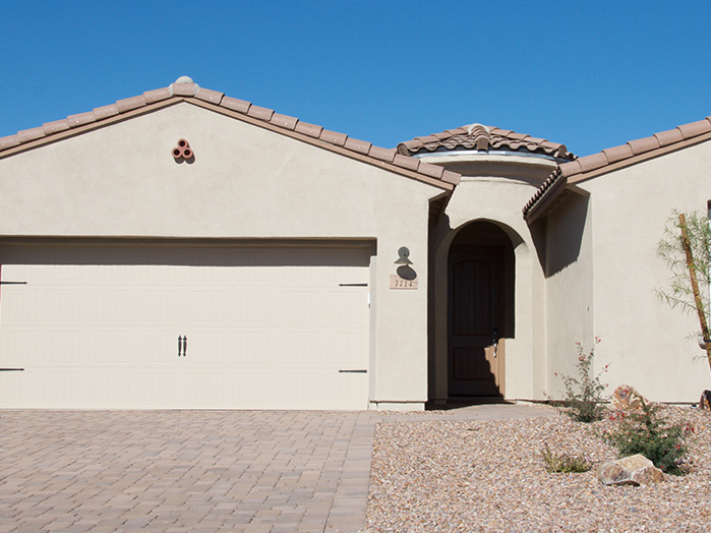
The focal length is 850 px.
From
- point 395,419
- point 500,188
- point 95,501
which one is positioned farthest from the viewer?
point 500,188

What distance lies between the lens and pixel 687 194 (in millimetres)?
10914

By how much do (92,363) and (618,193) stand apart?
7.38m

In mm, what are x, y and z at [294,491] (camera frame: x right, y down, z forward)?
(-464, 1728, 6598)

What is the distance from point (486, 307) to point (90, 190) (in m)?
6.98

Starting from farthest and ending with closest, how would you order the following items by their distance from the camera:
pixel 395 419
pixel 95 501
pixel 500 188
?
pixel 500 188 > pixel 395 419 > pixel 95 501

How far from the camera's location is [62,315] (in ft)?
38.8

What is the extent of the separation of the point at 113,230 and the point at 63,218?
0.69m

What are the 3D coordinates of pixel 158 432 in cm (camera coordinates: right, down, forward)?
(-215, 182, 950)

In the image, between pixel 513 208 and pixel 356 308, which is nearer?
pixel 356 308

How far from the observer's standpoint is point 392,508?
6051 mm

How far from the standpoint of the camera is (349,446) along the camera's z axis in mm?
8505

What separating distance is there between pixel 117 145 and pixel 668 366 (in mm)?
7830

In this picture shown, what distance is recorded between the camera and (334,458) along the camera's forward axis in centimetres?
789

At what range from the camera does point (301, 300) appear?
11.7m

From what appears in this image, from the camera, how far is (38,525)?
19.1 ft

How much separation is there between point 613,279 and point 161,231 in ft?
19.7

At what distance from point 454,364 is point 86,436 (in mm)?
7280

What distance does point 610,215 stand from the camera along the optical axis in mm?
10901

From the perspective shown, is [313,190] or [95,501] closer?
[95,501]

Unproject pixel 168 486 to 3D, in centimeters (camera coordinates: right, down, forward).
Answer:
(-147, 174, 686)

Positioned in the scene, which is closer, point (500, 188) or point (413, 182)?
point (413, 182)

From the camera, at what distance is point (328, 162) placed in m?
11.4
